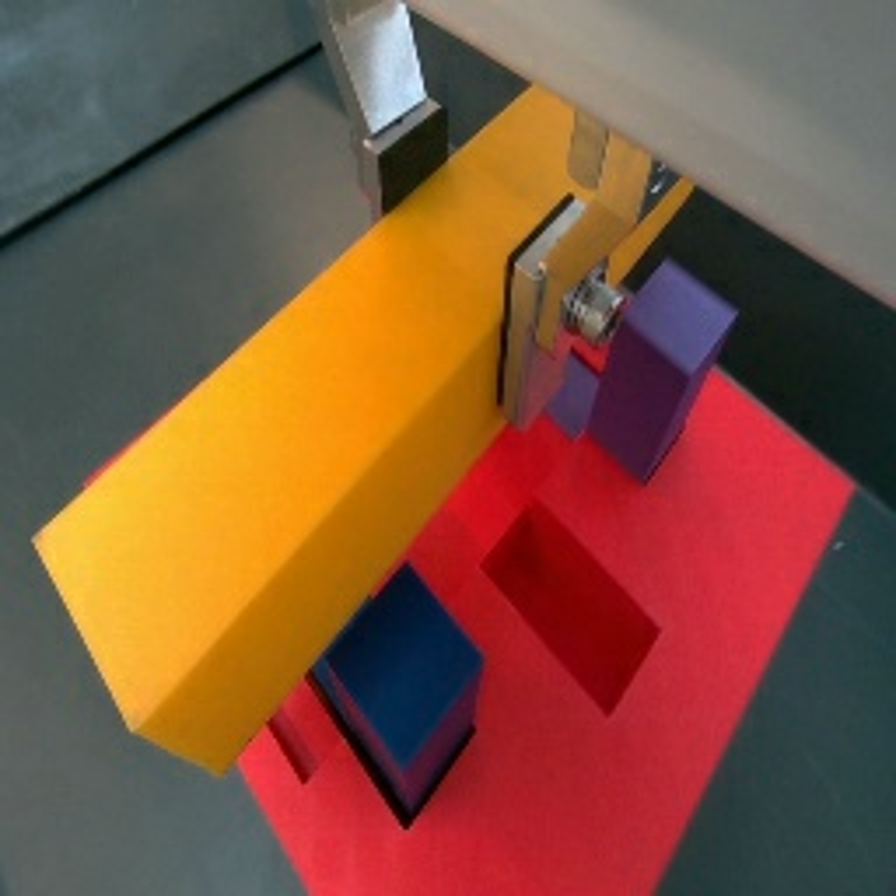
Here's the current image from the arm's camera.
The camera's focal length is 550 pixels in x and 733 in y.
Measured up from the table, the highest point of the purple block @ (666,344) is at eleven centimetres.
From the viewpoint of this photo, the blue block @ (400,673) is fourteen centimetres away.
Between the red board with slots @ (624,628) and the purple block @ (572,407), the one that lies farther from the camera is the purple block.
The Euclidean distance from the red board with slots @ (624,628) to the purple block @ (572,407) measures eight centimetres.
